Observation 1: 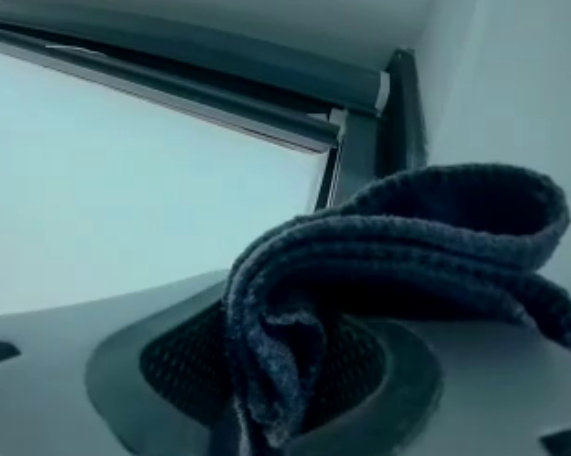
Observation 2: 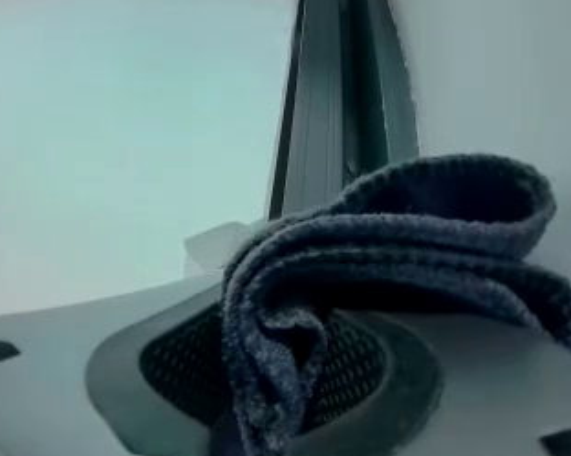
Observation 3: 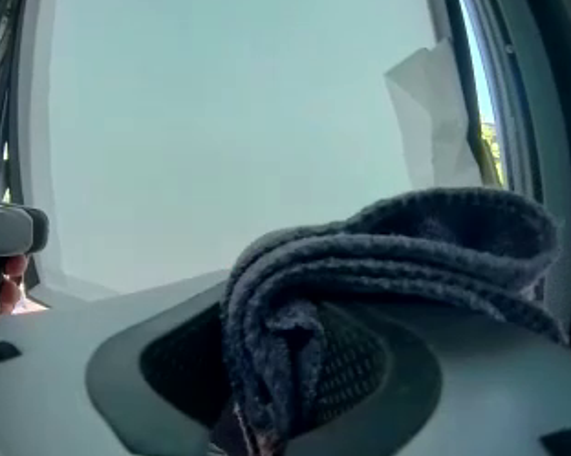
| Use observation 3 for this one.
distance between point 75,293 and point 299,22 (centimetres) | 64.4 |
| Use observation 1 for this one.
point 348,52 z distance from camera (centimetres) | 29.6 |
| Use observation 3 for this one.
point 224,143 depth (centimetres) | 36.8 |
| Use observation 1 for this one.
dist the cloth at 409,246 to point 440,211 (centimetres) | 1.7 |
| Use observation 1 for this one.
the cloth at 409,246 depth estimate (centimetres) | 7.6 |
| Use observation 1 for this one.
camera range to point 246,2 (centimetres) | 26.8 |
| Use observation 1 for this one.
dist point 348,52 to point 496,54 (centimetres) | 21.9 |
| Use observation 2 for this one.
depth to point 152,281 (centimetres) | 27.5 |
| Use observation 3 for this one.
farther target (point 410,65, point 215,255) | point 215,255 |
